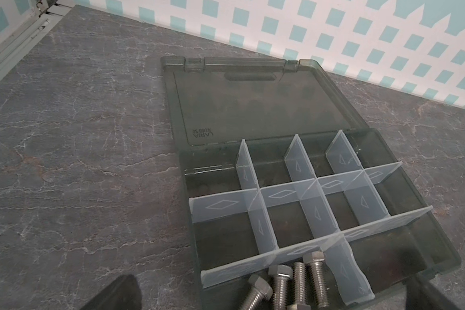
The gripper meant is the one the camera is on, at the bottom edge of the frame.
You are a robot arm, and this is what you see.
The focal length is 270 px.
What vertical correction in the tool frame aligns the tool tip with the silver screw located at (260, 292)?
Down 0.153 meters.

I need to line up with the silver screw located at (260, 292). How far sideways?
Left 0.007 meters.

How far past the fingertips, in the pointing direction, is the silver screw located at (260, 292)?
0.110 meters.

